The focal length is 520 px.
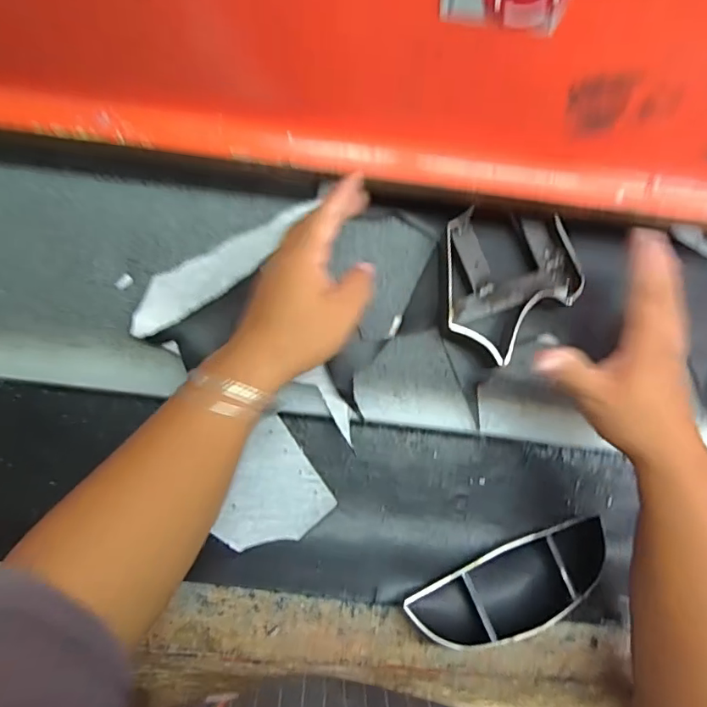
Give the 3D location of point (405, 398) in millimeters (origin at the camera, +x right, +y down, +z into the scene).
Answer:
(43, 37, 428)

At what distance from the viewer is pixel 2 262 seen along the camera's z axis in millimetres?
404

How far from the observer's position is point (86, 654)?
0.836ft

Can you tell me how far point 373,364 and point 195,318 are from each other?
14.8 cm

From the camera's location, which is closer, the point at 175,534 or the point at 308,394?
the point at 175,534

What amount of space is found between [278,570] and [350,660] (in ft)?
0.289

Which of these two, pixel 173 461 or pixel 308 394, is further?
pixel 308 394

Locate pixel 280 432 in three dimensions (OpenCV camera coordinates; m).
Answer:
(-0.063, 0.068, 0.444)

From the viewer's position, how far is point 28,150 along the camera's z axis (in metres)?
0.409

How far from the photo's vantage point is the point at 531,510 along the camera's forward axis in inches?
17.91

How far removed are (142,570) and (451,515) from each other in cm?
25.3

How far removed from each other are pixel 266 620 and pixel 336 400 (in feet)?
0.586

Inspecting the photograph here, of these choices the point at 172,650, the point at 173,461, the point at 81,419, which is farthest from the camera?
the point at 81,419

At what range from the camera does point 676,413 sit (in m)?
0.351

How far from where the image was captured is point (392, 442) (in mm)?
455

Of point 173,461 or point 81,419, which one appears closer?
point 173,461

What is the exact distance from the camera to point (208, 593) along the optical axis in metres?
0.403

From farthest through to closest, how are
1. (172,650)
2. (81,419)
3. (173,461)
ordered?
(81,419) → (172,650) → (173,461)

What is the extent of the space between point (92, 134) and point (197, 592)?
1.152 feet

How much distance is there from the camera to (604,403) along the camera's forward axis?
0.349 metres

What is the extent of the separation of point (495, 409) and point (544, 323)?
8.6cm

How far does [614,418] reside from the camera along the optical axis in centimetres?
34.8

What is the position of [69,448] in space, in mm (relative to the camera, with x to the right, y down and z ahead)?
(-232, 78, 424)
